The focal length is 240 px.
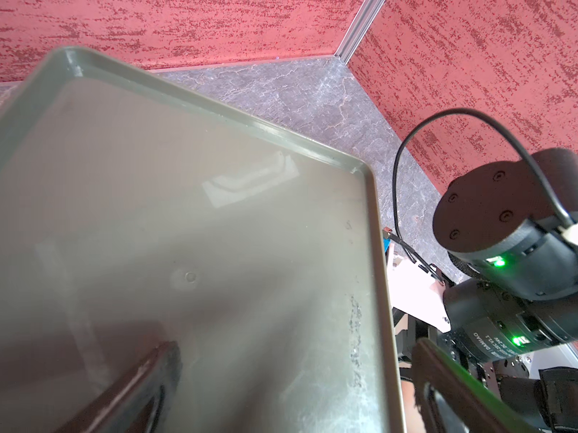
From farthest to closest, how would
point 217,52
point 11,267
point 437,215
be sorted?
point 217,52 > point 437,215 > point 11,267

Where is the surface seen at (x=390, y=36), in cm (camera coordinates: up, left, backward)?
(43.2, -26.0, -61.4)

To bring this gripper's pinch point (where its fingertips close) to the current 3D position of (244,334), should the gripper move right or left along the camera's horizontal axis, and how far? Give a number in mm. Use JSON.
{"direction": "left", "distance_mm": 23}

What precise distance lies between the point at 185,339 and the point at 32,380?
0.149 ft

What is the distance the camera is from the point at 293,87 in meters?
0.53

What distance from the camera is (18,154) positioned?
4.19 inches

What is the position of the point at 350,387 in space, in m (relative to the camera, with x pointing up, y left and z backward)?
(-0.080, -0.031, -0.122)

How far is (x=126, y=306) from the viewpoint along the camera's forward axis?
99mm

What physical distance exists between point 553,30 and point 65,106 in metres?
0.70

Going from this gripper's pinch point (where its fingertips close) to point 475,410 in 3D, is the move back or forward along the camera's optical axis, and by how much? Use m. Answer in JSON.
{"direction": "back", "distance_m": 0.033}

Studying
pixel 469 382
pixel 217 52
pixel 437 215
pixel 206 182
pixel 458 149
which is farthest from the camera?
pixel 458 149

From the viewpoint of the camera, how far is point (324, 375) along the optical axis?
0.12 meters

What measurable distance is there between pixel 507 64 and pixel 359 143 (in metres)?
0.32

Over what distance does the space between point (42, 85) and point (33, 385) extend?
12.0 centimetres

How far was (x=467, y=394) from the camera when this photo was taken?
0.07 meters

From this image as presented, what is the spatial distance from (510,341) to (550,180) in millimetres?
116

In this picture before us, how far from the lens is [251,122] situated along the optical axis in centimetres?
16.2

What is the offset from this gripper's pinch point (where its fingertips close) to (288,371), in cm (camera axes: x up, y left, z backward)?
(-1.7, 0.2, -1.8)

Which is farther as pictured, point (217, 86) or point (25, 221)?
point (217, 86)

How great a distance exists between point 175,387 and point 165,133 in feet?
0.38

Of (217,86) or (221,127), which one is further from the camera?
(217,86)

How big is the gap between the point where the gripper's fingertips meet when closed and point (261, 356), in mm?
24

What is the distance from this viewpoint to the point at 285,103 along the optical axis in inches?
19.87

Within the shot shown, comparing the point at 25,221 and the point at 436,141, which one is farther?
the point at 436,141

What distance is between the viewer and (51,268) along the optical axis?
0.10 m

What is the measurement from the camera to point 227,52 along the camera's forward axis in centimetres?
49.1

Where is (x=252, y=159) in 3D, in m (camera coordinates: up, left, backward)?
(0.034, 0.023, -0.153)
